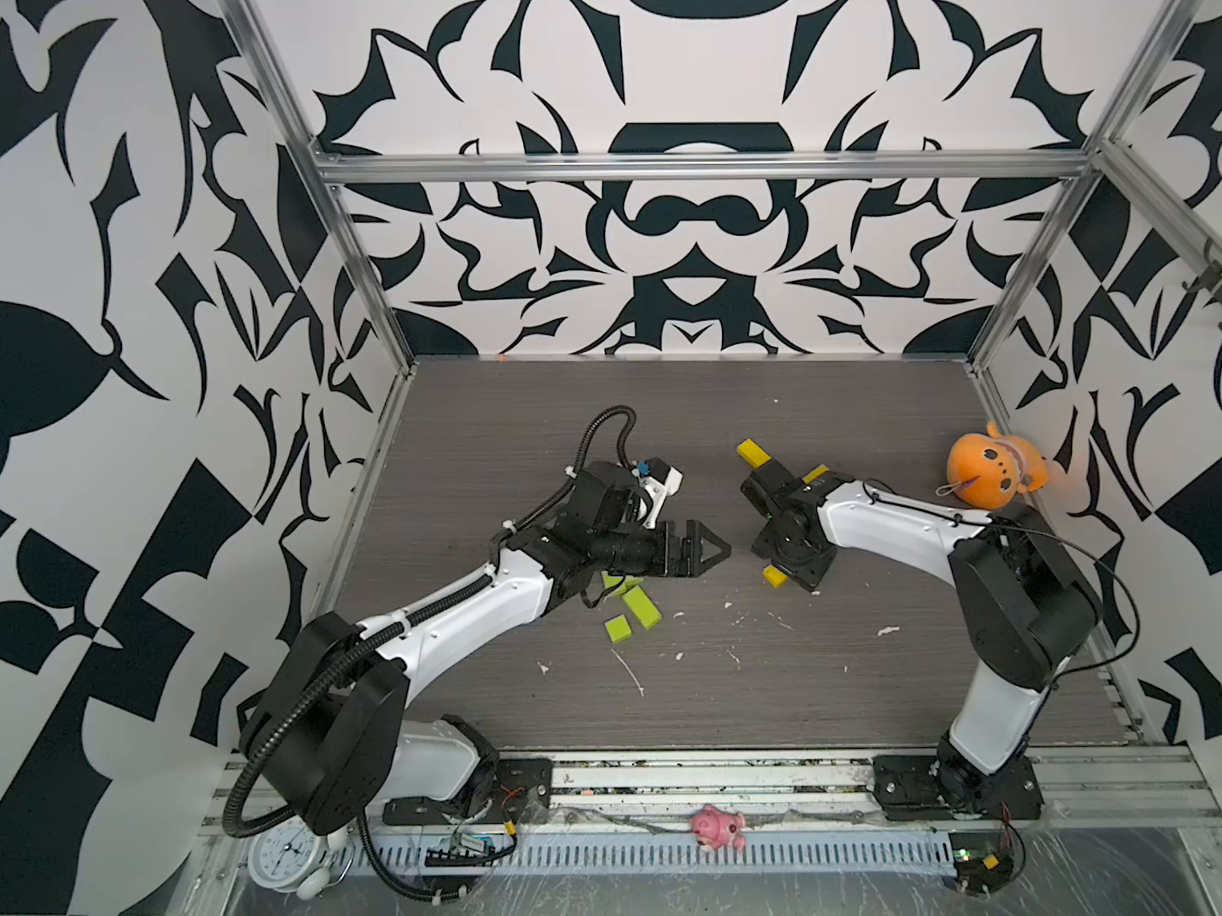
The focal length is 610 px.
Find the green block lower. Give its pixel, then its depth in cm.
(636, 600), 90.2 cm
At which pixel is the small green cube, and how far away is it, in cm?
(617, 626), 88.0 cm
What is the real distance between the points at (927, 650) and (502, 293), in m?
0.927
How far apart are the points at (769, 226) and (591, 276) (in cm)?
33.1
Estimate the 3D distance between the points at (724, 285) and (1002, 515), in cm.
72.5
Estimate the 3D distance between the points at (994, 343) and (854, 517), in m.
0.787
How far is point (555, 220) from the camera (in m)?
1.035
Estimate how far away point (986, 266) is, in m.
1.110
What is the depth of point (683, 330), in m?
1.224
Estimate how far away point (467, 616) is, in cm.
51.6
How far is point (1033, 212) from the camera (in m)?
1.017
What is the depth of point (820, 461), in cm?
105.8
